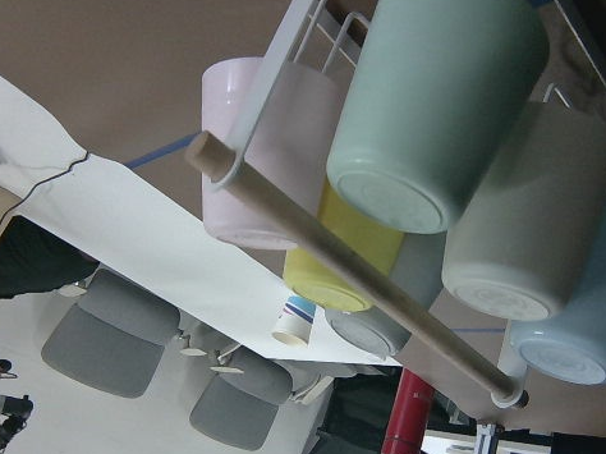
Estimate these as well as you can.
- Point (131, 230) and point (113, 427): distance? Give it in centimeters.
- 177.5cm
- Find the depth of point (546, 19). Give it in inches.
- 12.8in
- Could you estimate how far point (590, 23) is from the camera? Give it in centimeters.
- 31.7cm
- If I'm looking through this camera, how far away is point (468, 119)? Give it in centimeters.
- 21.7cm
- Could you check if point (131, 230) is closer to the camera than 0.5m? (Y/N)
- N
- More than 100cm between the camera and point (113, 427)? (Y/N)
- Y
